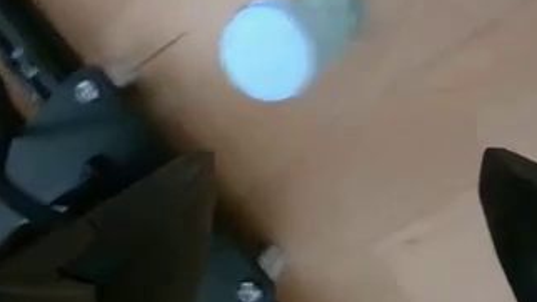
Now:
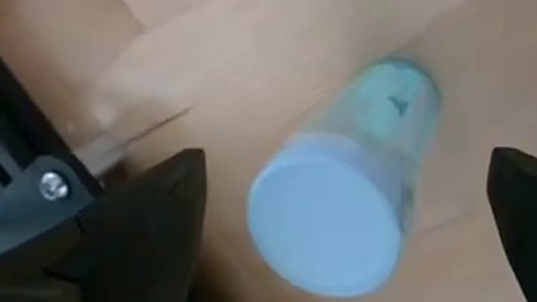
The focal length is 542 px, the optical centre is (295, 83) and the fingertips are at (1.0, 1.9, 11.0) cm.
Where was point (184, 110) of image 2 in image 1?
[180, 35]
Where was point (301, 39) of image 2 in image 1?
out of view
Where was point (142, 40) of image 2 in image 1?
out of view
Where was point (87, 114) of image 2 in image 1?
[108, 45]
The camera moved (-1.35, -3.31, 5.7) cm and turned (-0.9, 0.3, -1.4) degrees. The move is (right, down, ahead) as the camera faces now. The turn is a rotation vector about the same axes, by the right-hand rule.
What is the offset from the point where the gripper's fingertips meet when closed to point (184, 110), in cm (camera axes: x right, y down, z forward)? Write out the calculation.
Match in image 1: (180, 35)
Lens distortion: small
Without the rotation = (180, 35) rotated by (0.9, -0.3, 1.4) degrees = (178, 24)
Disparity in y = 24 − 110 = -86 px
Pixels from centre = 24 − 83 = -59 px
Depth = (focal length × move down − pixels from centre × move ahead) / disparity = (542 × (-3.31) − (-59) × 5.7) / (-86) = (-1794.02 − (-336.3)) / (-86) = -1457.72 / (-86) = 17.0 cm
Right of the camera = (x − centre x) × depth / focal length = (184 − 295) × 17.0 / 542 = -3.5 cm
Down from the camera = (y − centre y) × depth / focal length = (110 − 83) × 17.0 / 542 = 0.8 cm
Offset = (right, down, depth) − fingertips = (-3.5, 0.8, 17.0) − (1.0, 1.9, 11.0) = (-4.5, -1.1, 6.0) cm
If I closed now, would that point be between the fingertips? no
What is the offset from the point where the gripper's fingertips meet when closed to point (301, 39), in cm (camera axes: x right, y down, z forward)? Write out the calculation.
Match in image 1: out of view, so can't triangulate
Depth by eye ≈ 14.6 cm
Right of the camera = (x − centre x) × depth / focal length = (301 − 295) × 14.6 / 542 = 0.2 cm
Down from the camera = (y − centre y) × depth / focal length = (39 − 83) × 14.6 / 542 = -1.2 cm
Offset = (right, down, depth) − fingertips = (0.2, -1.2, 14.6) − (1.0, 1.9, 11.0) = (-0.8, -3.1, 3.6) cm
If I closed now, would that point be between the fingertips? no
